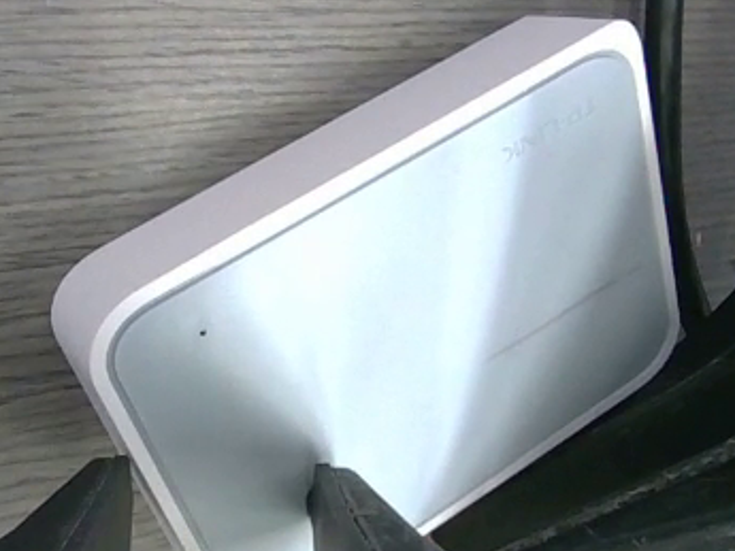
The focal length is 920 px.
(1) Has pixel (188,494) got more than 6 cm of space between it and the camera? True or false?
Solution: true
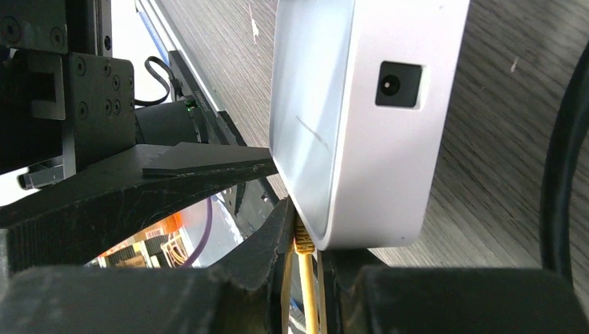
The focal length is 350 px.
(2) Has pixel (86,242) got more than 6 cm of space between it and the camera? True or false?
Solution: true
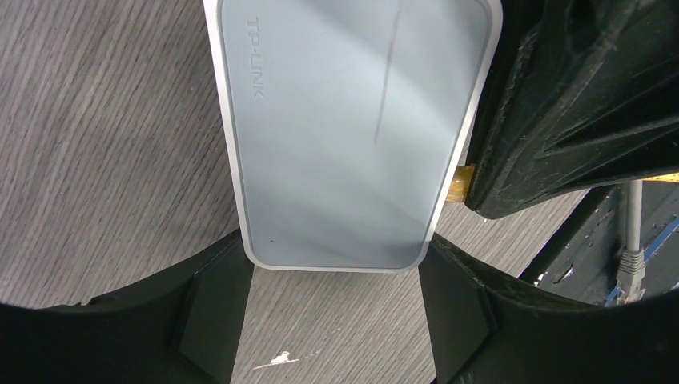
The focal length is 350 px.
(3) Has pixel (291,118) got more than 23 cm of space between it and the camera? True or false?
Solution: false
